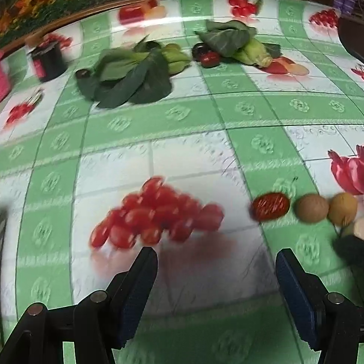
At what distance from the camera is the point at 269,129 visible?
0.203 meters

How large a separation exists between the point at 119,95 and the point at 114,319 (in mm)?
227

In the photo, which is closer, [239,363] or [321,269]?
[239,363]

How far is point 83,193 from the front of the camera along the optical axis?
17.7cm

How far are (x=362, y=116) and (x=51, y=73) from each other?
46.4cm

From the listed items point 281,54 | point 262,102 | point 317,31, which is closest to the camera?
point 262,102

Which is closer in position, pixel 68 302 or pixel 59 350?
pixel 59 350

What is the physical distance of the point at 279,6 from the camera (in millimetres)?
335

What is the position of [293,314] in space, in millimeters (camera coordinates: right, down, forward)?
(45, 56, 77)

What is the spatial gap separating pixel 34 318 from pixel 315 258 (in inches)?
6.42

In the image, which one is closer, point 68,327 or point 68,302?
point 68,327

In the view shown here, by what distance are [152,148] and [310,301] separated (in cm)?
16.6

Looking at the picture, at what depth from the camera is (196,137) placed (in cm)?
20.1

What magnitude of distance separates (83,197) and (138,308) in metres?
0.115

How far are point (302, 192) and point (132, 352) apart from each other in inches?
6.56

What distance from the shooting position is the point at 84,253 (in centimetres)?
14.7

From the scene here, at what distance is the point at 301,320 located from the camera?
6.7 cm

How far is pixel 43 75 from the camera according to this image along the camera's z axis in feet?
1.001

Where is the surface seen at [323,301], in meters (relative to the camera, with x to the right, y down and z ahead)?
(0.051, 0.044, 0.064)

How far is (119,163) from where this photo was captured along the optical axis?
7.50 inches

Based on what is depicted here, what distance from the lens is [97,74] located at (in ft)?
0.767

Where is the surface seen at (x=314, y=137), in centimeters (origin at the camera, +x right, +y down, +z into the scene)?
(12.8, -4.5, 19.6)

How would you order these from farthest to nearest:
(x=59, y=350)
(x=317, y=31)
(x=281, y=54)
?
(x=317, y=31)
(x=281, y=54)
(x=59, y=350)
